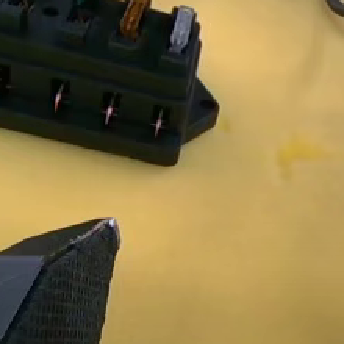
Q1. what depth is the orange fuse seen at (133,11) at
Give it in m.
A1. 0.191

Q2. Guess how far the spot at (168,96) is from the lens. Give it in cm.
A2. 19.1

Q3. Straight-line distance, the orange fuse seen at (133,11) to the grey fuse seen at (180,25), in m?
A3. 0.015

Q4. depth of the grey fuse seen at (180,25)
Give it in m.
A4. 0.192

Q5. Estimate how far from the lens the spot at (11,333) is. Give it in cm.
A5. 6.7

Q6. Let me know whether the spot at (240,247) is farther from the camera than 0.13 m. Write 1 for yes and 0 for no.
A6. 1

